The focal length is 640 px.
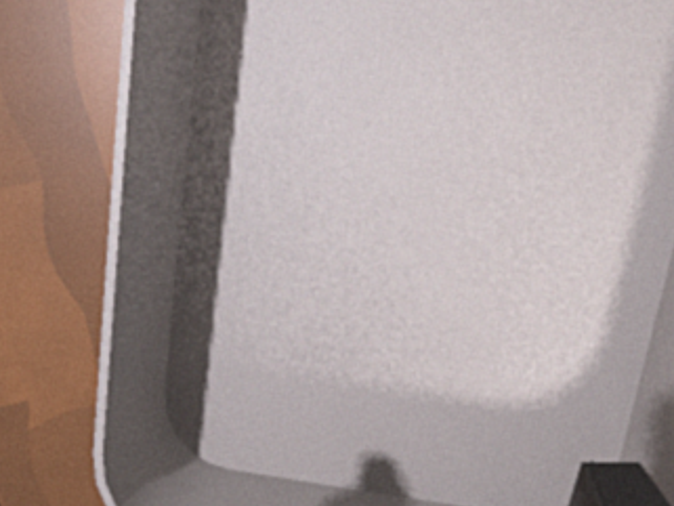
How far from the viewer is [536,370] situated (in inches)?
11.29

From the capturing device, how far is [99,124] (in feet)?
0.951

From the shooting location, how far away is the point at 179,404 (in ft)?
0.993

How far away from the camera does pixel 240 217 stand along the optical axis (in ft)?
0.944

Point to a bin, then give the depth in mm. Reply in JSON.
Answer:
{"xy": [456, 158], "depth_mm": 276}

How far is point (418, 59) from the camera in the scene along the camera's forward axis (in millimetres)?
272
